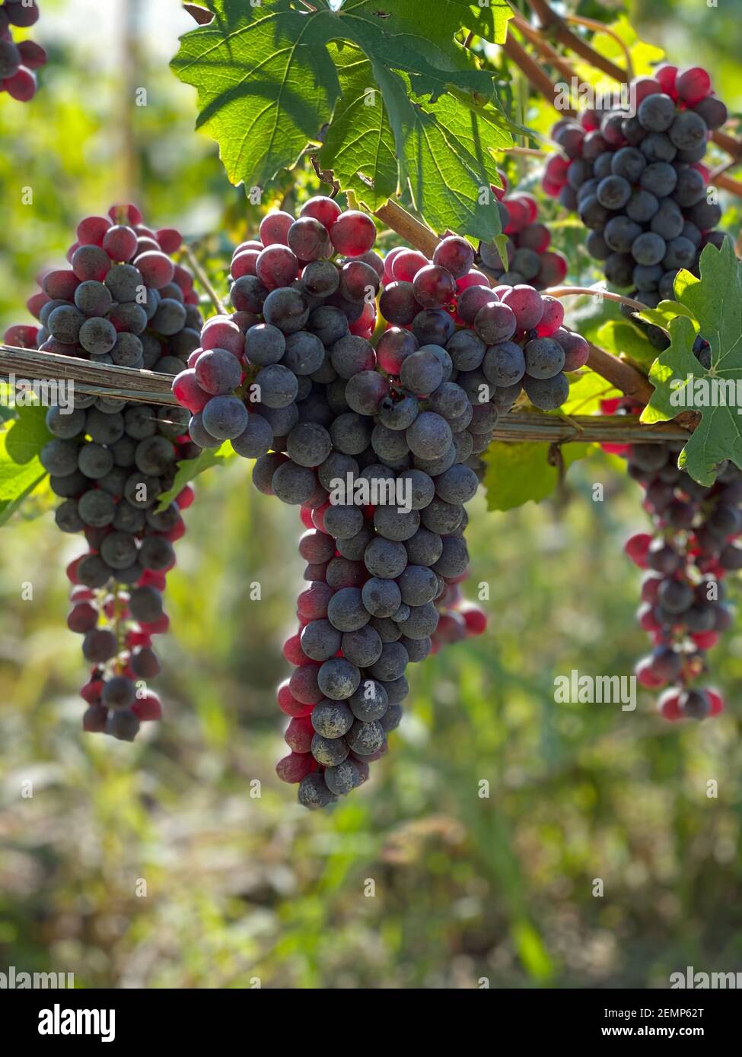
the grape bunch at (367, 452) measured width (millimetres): 136
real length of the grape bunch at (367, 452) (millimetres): 209
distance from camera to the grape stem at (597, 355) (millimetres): 628
